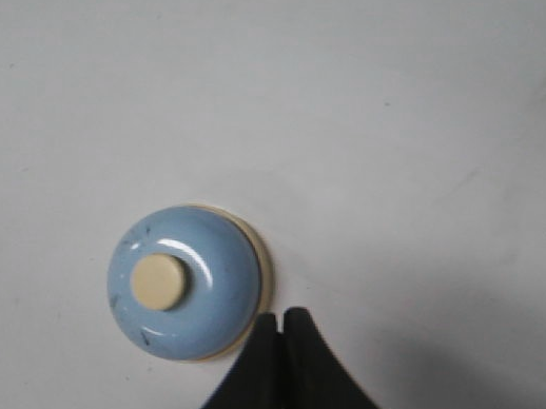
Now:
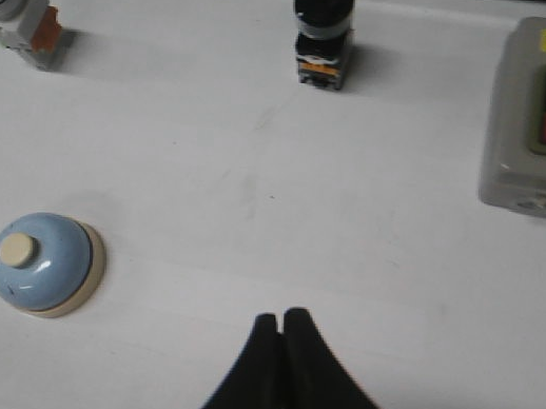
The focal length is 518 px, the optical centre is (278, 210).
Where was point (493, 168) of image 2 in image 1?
out of view
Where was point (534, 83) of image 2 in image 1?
out of view
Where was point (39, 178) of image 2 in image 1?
[177, 133]
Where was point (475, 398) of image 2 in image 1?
out of view
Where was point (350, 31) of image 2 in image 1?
out of view
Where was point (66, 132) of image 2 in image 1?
[220, 63]
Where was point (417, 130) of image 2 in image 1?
out of view
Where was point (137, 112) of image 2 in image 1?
[332, 46]
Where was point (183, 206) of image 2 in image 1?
[396, 217]
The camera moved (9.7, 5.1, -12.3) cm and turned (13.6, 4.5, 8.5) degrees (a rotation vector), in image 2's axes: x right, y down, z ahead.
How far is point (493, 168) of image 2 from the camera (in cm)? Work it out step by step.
Same point in image 1: out of view, so can't triangulate
Depth ≈ 27.8 cm
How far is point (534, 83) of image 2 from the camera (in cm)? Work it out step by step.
Same point in image 1: out of view, so can't triangulate
Depth ≈ 28.3 cm
